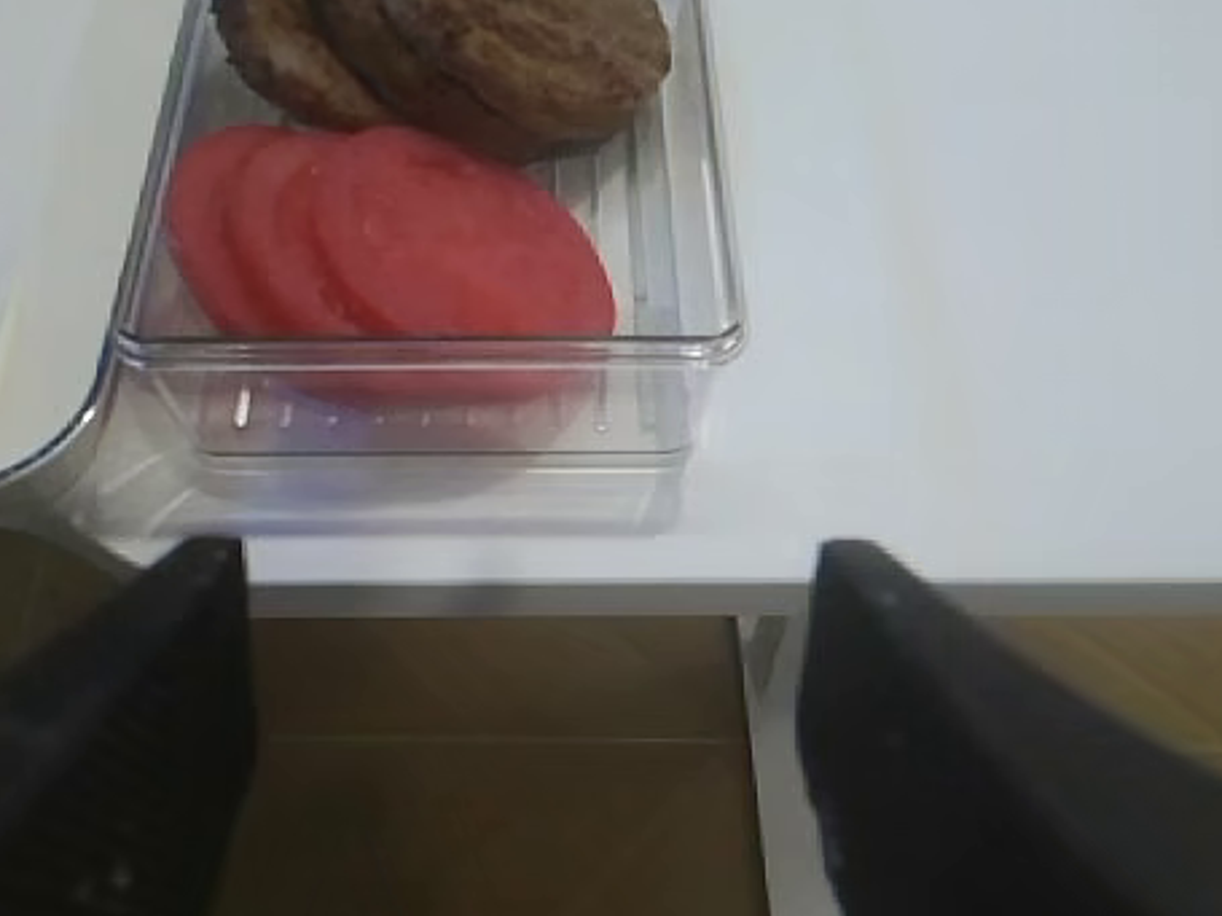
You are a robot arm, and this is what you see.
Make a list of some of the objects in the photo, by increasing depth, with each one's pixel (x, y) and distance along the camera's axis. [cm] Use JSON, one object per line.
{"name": "red tomato slice", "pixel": [267, 226], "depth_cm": 29.4}
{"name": "red tomato slice", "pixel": [205, 178], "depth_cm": 30.3}
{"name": "red tomato slice", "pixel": [414, 235], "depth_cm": 30.8}

